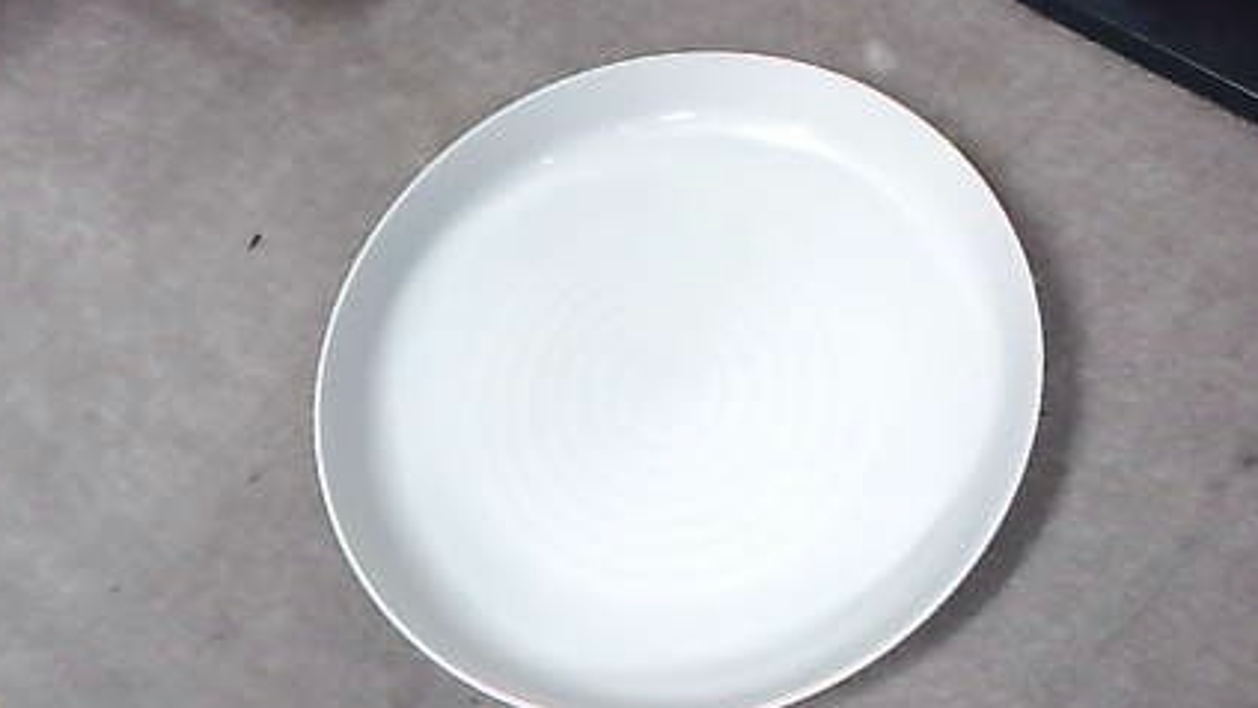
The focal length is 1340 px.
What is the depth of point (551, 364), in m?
0.36
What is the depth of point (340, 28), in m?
0.43
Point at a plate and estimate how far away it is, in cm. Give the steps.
Pixel: (679, 379)
Opposite edges: (316, 392), (1042, 392)
Apparent span = 1042 - 316 = 726 px
True span ≈ 18.7 cm
Distance = focal length · true span / apparent span = 1340 · 18.7 / 726 = 34.5 cm
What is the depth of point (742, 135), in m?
0.37
